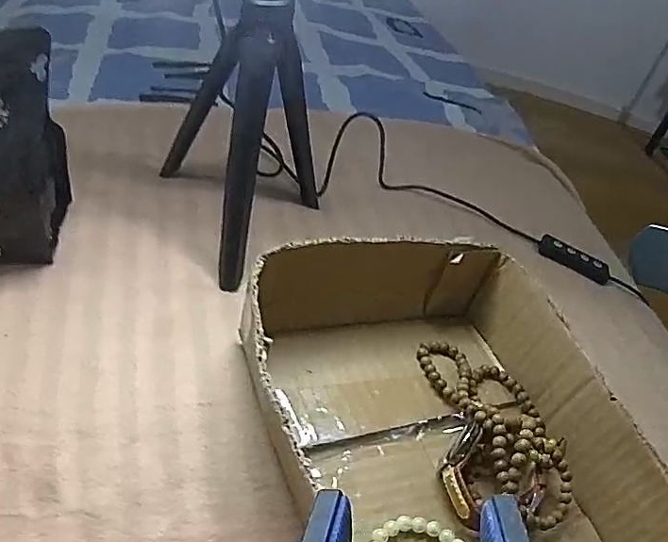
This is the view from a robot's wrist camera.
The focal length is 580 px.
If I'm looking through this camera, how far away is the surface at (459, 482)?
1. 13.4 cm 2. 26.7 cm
2
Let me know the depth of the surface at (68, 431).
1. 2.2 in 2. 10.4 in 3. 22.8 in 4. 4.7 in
2
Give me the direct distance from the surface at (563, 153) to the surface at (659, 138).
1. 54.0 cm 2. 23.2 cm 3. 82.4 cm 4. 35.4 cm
1
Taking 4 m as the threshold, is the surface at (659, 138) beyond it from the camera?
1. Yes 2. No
2
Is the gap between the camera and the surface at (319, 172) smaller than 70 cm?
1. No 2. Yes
2
